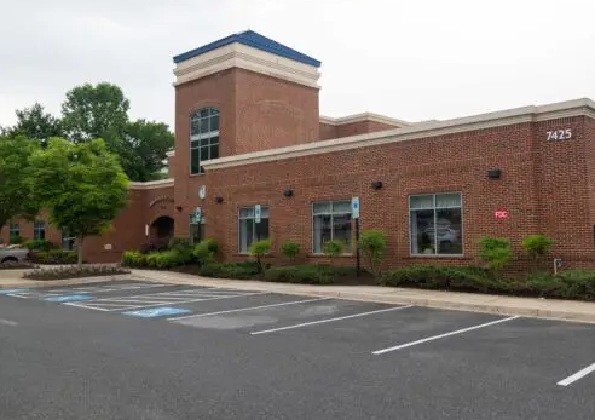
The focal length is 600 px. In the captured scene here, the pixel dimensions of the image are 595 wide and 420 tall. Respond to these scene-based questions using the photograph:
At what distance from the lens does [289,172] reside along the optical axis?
24.0 metres

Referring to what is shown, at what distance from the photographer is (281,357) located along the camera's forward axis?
28.5 ft

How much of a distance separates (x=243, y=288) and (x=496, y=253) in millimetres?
8184

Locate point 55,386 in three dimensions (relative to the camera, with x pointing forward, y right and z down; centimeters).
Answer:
(731, -283, 206)

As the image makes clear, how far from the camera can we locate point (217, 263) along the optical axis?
2582 cm

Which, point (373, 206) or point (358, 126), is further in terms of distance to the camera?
point (358, 126)

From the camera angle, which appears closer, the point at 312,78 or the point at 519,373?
the point at 519,373

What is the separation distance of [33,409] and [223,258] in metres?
20.7

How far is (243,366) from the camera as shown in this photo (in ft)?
26.9

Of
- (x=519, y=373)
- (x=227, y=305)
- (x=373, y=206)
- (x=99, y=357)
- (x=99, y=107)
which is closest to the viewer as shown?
(x=519, y=373)

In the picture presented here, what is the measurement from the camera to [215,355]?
8995mm

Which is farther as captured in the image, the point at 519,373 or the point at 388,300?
the point at 388,300

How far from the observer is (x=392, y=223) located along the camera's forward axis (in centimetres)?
2006

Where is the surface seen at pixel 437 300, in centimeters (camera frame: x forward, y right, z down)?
(1449, 341, 221)

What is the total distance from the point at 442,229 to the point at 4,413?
14.7 metres

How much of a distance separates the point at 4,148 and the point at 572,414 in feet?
107

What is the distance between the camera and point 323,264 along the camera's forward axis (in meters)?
21.5

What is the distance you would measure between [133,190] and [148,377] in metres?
32.7

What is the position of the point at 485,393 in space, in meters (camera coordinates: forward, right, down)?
(6.49, 2.06, 2.01)

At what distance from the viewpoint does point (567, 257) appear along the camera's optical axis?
1586cm

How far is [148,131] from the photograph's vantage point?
2718 inches

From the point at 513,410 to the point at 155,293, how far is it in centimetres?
1478

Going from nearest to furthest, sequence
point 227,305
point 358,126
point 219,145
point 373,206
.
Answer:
1. point 227,305
2. point 373,206
3. point 219,145
4. point 358,126
